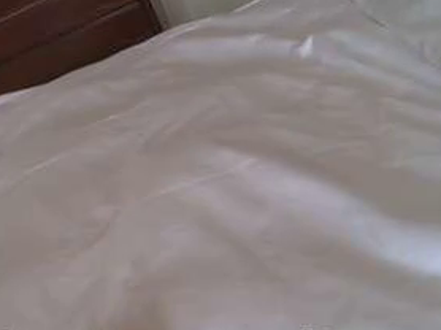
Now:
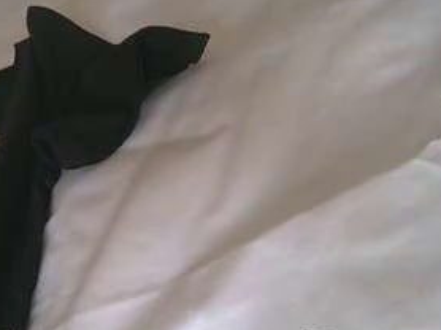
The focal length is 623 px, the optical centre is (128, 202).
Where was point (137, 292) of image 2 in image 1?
out of view
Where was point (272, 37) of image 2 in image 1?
out of view
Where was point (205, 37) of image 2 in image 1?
out of view
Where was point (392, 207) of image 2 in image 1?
out of view
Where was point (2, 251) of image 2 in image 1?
out of view
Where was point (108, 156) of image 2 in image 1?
out of view
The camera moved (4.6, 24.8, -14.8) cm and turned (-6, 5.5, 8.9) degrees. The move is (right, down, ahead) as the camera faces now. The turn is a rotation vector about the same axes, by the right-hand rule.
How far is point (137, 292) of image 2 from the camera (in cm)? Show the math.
Match in image 1: out of view, so can't triangulate
Estimated depth ≈ 32.0 cm
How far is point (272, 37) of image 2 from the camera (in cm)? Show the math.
Match in image 1: out of view, so can't triangulate
Estimated depth ≈ 41.6 cm
